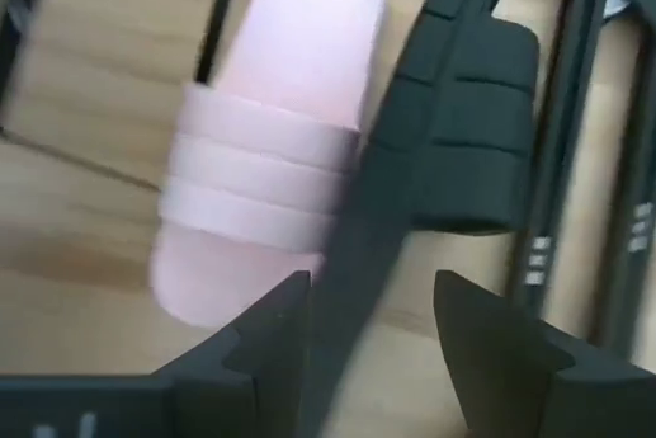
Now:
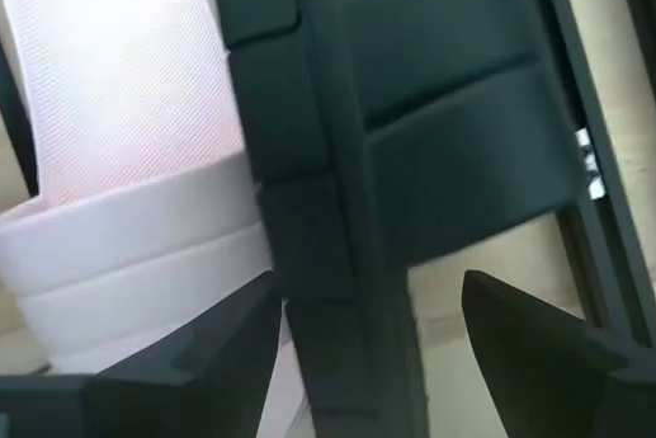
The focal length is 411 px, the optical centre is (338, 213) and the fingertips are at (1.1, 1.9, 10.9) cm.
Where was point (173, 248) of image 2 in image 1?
[276, 155]
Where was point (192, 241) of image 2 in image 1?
[288, 158]
